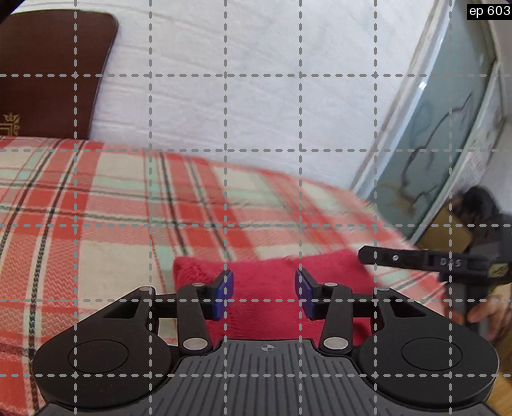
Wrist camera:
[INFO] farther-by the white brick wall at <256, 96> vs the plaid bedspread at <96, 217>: 26.9cm
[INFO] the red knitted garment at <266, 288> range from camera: 20.6cm
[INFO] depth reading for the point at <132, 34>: 28.7cm
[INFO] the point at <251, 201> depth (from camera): 39.3cm
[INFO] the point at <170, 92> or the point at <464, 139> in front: the point at <170, 92>
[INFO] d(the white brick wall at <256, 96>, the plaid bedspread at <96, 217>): 41.7cm
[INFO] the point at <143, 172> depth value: 33.3cm
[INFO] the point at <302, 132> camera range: 60.4cm
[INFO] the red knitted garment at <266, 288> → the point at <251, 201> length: 20.8cm
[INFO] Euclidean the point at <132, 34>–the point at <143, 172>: 27.4cm
